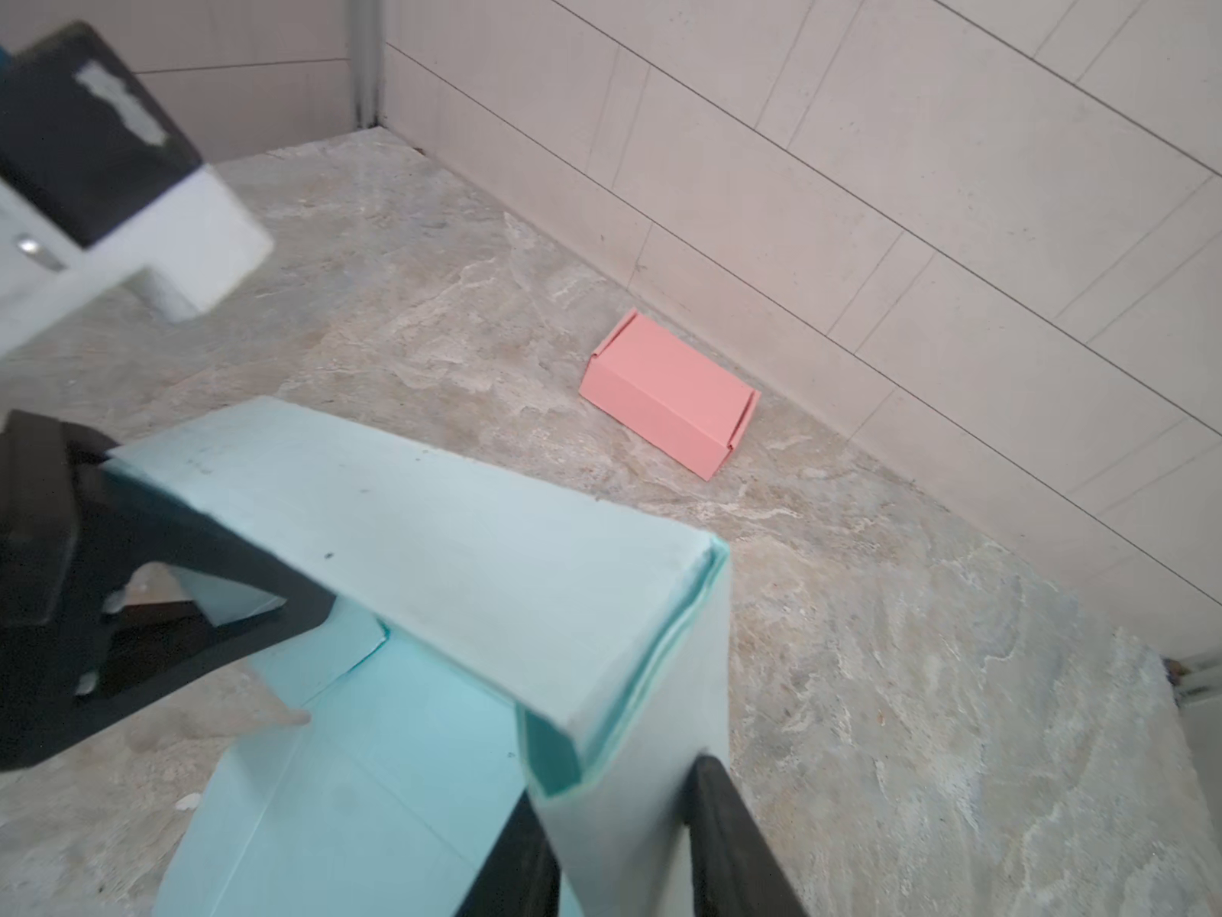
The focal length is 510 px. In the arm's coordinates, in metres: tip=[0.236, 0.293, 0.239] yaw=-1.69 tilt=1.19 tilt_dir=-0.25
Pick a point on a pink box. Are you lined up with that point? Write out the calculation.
Pink box: pixel (657, 387)
Where the gripper would land if it went straight down: (611, 789)
Offset right in the picture ~ 0.101 m
Offset up in the picture ~ 0.356 m
Picture right, in the arm's axes = (cos(yaw), sin(yaw)) = (cos(-1.69), sin(-1.69)) = (-0.119, -0.993)
Picture up, in the arm's axes = (-sin(yaw), cos(yaw)) = (0.993, -0.119)
Move = offset right * picture right + offset up * picture up = 0.101 * (-0.119, -0.993) + 0.356 * (0.993, -0.119) = (0.341, -0.143) m
New position = tip + move = (0.236, 0.293) + (0.341, -0.143) = (0.577, 0.150) m
Length of the move = sqrt(0.341**2 + (-0.143)**2) = 0.370 m
Lined up (within 0.02 m)? 0.370 >= 0.02, so no
